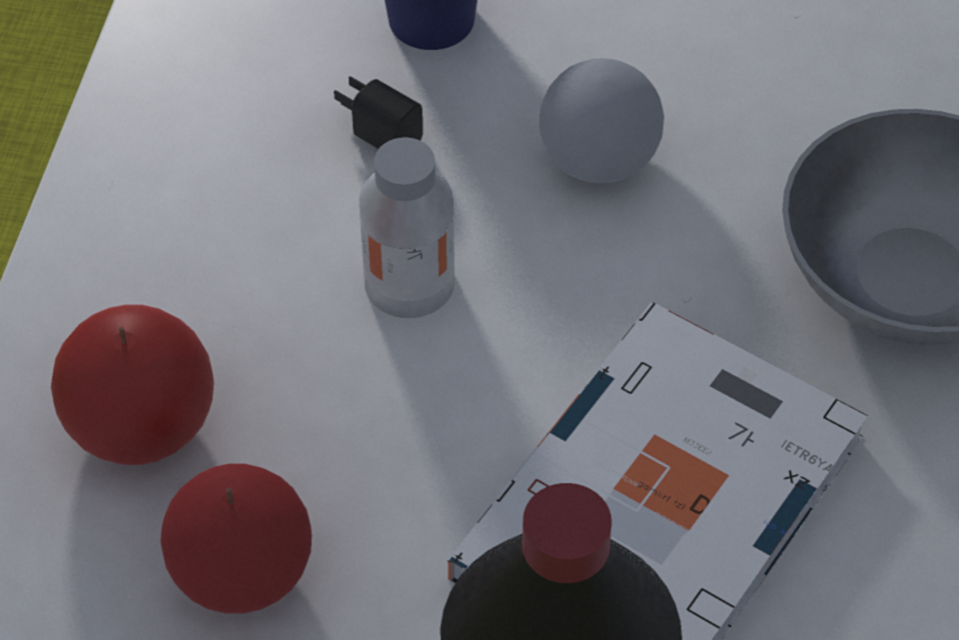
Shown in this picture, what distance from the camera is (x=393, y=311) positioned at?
1.235 metres

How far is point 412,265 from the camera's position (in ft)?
3.941

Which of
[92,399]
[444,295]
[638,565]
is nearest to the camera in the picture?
[638,565]

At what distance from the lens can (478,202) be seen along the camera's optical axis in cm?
128.3

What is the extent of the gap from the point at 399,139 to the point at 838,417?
257mm

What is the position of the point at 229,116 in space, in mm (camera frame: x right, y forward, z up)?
(-139, 1319, 113)

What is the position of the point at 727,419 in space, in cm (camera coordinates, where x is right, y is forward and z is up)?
(12.3, 117.6, -4.9)

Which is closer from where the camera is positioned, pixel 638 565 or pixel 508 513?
pixel 638 565

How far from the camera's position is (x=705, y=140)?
4.293ft

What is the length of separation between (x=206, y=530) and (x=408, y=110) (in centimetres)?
29.3

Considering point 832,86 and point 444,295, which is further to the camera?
point 832,86

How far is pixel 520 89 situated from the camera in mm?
1331

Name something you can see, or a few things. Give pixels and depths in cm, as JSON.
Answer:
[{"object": "bottle", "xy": [407, 231], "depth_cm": 118.1}, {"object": "book", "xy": [687, 464], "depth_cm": 116.1}]

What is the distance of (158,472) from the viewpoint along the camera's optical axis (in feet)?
3.876

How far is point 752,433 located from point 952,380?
0.117m

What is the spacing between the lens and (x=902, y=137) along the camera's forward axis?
1263 mm

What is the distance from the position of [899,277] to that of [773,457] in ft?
0.475

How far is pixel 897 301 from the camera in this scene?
1238mm
